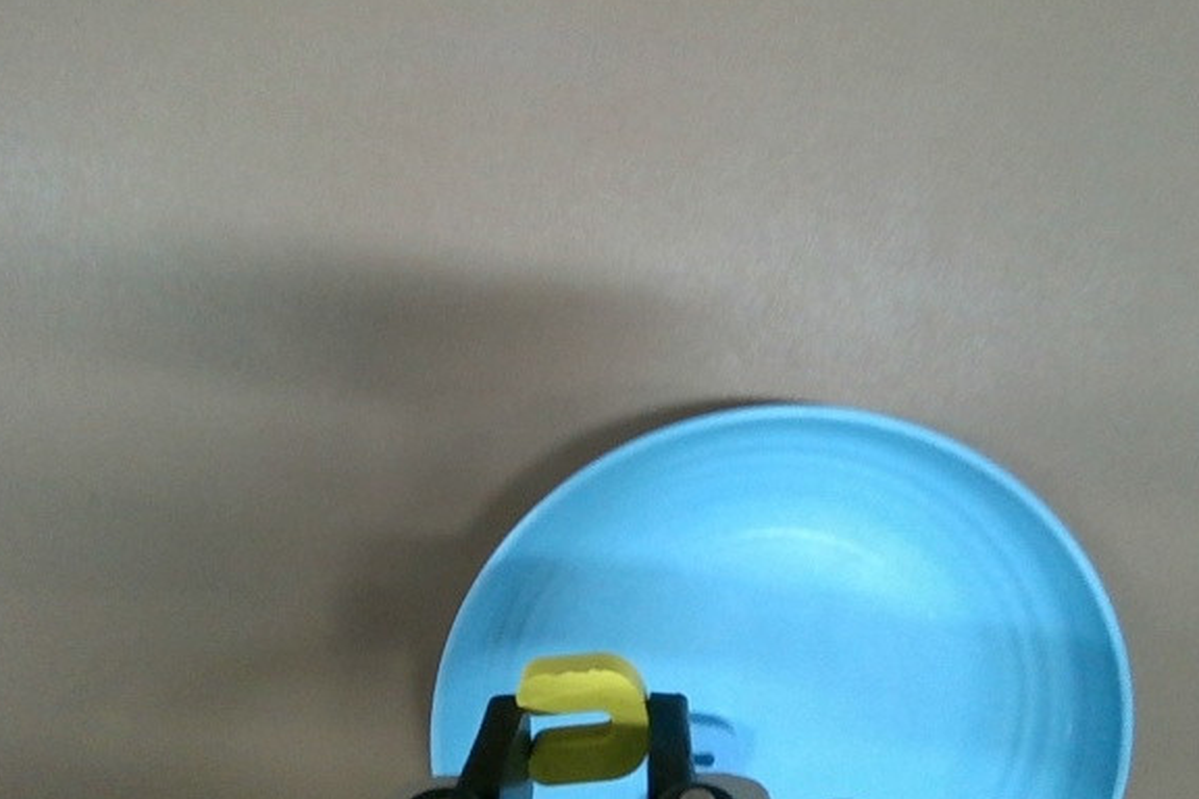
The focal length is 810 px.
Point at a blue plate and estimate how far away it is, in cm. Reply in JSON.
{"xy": [883, 631], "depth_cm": 23.9}
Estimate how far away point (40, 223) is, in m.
0.223
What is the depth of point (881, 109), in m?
0.222
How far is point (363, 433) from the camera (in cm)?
23.4
